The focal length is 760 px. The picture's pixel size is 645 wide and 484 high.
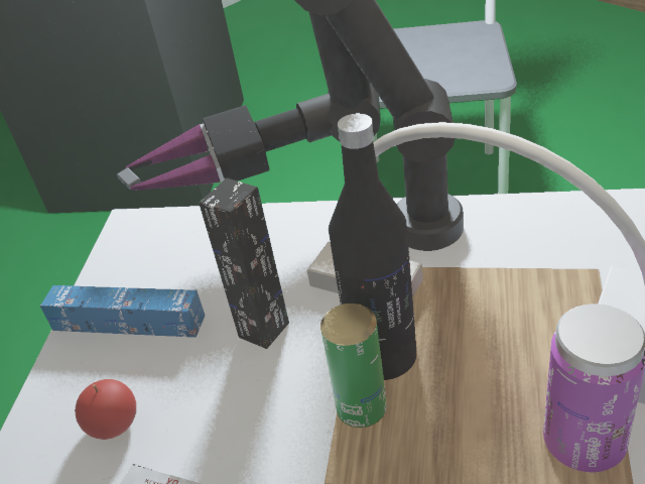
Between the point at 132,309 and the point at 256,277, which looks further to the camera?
the point at 132,309

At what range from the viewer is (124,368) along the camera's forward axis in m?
0.89

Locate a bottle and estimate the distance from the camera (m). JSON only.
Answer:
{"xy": [373, 248], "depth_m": 0.703}

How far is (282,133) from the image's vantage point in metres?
0.97

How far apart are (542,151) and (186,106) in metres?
1.84

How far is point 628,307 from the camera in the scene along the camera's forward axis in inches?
30.62

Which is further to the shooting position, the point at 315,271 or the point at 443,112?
the point at 315,271

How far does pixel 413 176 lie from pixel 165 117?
4.956 feet

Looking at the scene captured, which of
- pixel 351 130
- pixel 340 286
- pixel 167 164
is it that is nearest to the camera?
pixel 351 130

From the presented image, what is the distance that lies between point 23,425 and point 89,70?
157.1 cm

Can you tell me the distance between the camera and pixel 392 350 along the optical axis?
79.4 cm

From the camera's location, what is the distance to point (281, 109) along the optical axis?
2.93 metres

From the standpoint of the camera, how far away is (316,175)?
2.56m

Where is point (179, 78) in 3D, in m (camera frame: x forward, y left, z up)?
(2.302, 0.430, 0.494)

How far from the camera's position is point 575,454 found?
27.16 inches

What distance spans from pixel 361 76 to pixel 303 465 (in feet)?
1.49

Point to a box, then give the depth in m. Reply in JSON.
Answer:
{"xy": [124, 311], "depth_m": 0.903}

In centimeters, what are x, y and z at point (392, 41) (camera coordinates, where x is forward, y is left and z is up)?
(81.9, -7.5, 21.5)

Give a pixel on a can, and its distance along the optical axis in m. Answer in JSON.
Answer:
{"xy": [355, 364], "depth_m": 0.712}

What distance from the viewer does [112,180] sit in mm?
2470
